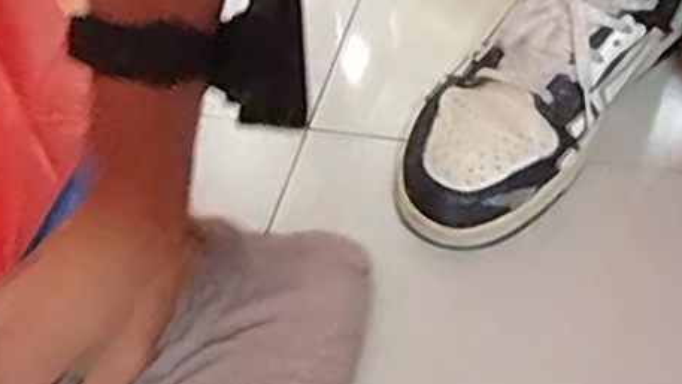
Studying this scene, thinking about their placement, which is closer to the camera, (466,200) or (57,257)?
(57,257)

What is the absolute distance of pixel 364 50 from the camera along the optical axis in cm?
67.2

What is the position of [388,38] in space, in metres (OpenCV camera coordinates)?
(0.039, -0.122, 0.670)

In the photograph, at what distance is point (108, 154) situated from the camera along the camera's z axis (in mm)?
399

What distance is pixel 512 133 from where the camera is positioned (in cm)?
49.9

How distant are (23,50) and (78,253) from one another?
115mm

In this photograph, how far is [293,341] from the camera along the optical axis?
44.9 centimetres

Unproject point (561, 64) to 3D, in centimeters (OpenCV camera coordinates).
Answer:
(13.1, -7.5, 49.7)

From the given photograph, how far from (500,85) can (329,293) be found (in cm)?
16.5

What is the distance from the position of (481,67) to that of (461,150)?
6.1cm

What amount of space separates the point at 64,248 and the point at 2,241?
0.204 ft

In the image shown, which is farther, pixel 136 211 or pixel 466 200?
pixel 466 200

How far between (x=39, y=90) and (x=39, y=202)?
0.200 feet

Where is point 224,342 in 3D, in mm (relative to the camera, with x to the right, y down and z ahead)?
(-62, 81, 458)

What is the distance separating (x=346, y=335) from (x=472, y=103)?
0.162 m

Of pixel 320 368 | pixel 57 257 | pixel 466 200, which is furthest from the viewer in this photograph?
pixel 466 200

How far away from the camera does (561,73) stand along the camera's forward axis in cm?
49.8

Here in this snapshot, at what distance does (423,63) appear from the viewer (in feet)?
2.128

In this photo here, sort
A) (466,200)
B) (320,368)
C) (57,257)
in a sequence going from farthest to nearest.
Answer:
(466,200) → (320,368) → (57,257)

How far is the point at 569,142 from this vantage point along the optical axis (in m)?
0.507

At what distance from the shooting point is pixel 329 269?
0.474 metres

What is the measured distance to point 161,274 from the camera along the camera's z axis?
0.415 metres

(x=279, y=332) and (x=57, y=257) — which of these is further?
(x=279, y=332)
